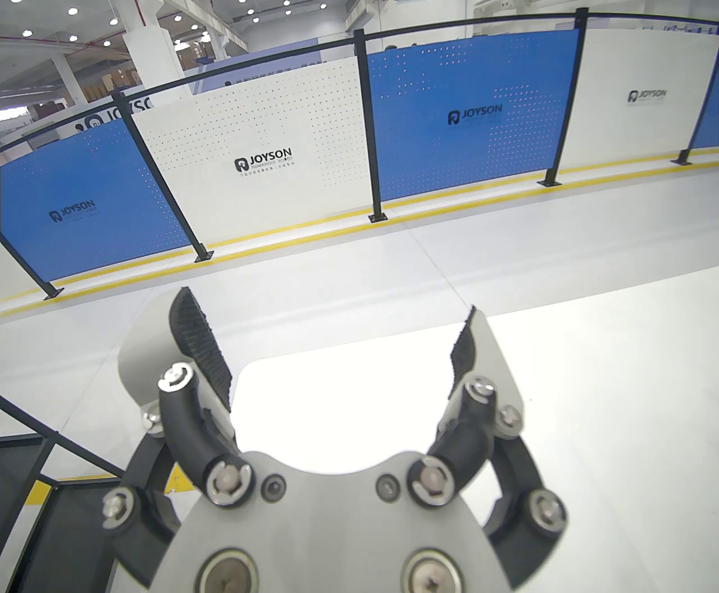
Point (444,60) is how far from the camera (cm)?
In camera coordinates, point (444,60) has a depth of 155.0 cm.
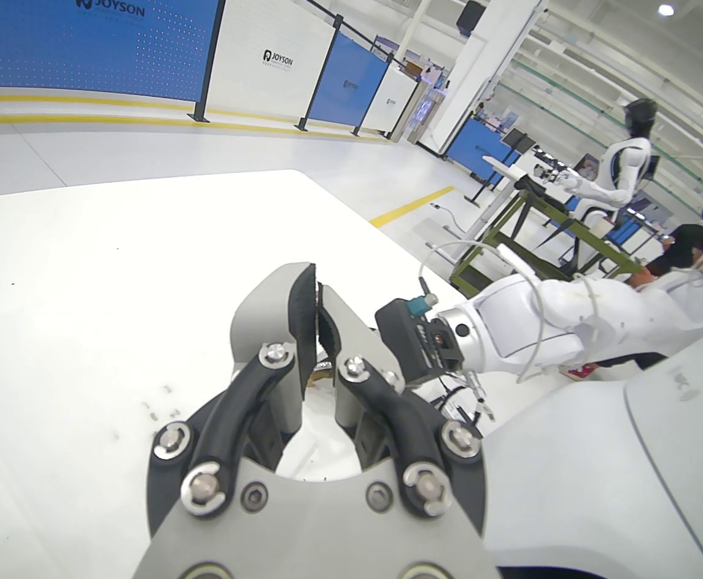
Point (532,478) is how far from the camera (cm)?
In camera coordinates, point (532,478) has a depth of 25.2 cm.
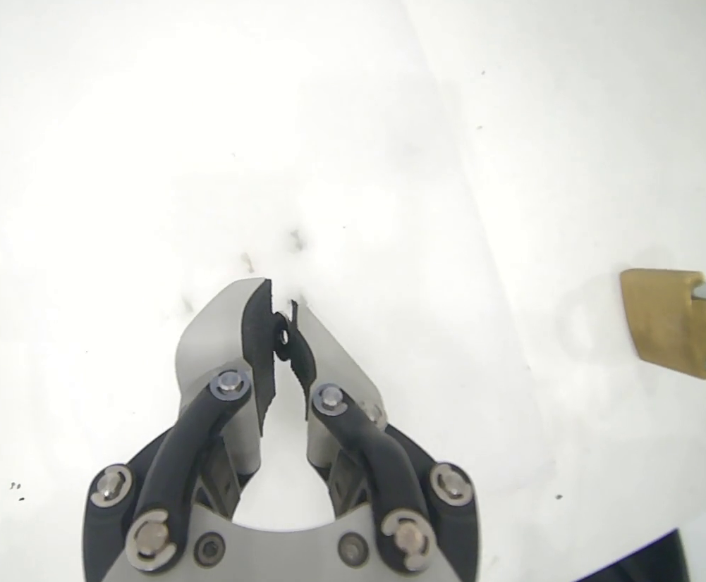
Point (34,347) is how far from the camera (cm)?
In camera coordinates, point (34,347) has a depth of 12.9 cm.
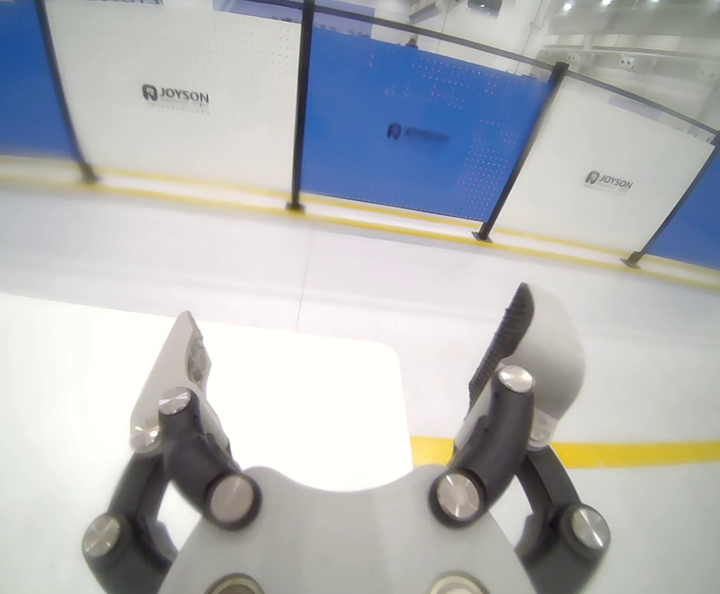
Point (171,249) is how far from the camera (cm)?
In camera coordinates, point (171,249) has a depth of 154.7 cm.
